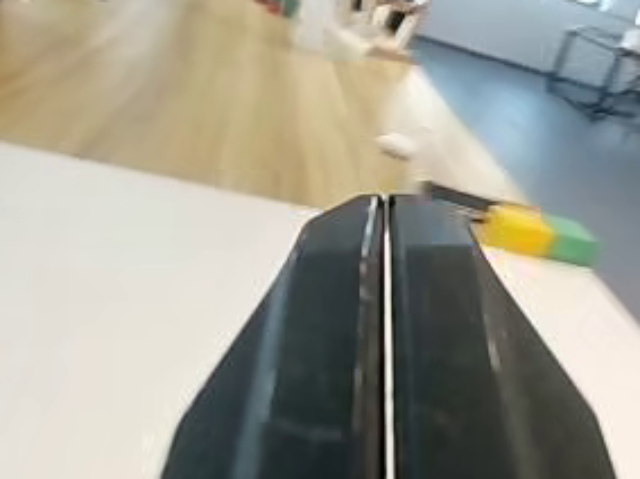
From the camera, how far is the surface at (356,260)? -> 7.4 cm, roughly.
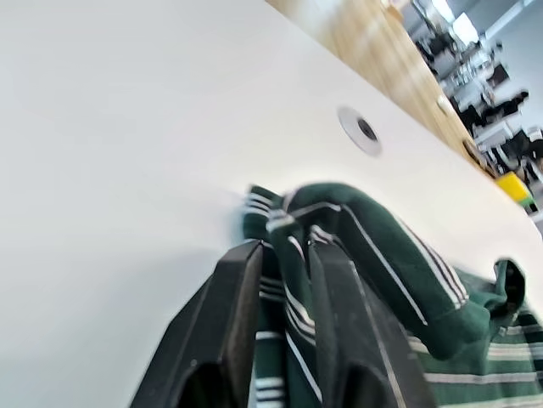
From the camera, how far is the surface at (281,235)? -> 11.0 cm, roughly.
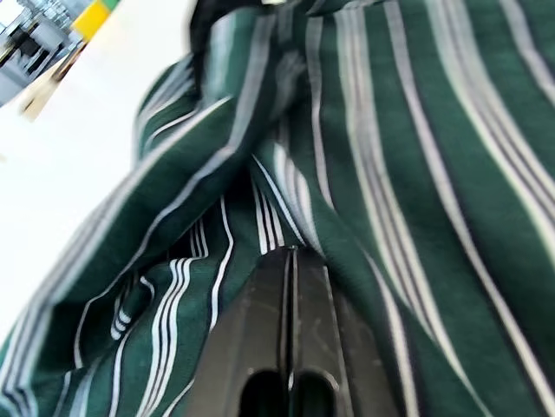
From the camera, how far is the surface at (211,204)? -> 11.4 cm, roughly.
